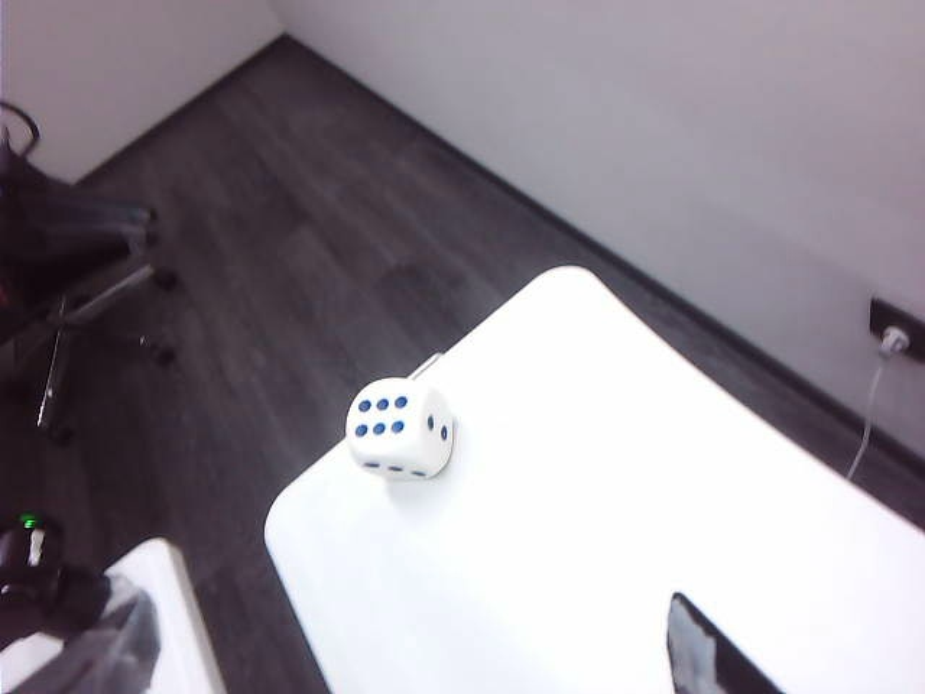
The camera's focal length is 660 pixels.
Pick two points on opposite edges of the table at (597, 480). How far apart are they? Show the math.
Physical size ≈ 53.8 cm
Endpoints: (297, 480), (844, 480)
Size in the image = 844 − 297 = 547 px
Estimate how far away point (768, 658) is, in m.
0.477
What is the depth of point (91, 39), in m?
2.794
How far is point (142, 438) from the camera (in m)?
2.102
